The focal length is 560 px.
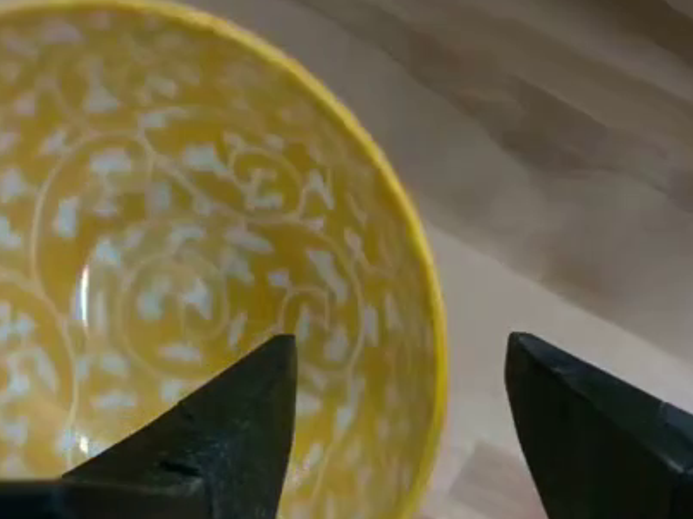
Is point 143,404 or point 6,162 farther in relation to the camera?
point 143,404

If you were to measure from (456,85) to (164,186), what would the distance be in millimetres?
80

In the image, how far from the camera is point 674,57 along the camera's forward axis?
14.0 centimetres

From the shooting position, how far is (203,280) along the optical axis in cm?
15.0

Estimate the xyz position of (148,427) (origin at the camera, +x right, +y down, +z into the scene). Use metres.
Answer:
(-0.024, 0.020, 0.068)

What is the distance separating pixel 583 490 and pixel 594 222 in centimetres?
8.6

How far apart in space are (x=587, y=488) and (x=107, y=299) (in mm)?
125

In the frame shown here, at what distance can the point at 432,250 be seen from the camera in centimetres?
14.9

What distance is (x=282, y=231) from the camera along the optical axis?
0.467 ft

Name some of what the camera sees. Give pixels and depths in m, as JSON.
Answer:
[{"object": "yellow patterned bowl", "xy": [109, 256], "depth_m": 0.149}]

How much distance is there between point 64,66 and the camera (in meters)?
0.11

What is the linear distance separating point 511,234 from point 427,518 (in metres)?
0.08

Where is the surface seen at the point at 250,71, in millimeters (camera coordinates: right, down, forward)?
(-18, -34, 103)

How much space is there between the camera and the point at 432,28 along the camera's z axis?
14.5 cm

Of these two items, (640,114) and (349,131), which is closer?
(349,131)

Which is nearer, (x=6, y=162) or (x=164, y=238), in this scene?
(x=6, y=162)

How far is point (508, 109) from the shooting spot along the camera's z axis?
14.5 cm

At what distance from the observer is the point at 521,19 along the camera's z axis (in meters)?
0.14
